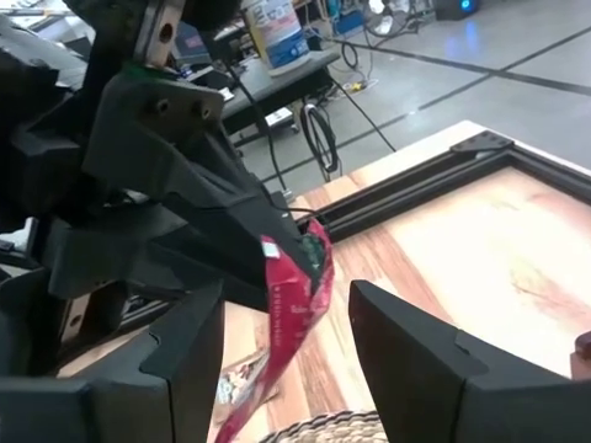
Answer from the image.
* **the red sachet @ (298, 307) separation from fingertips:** 0.3 in
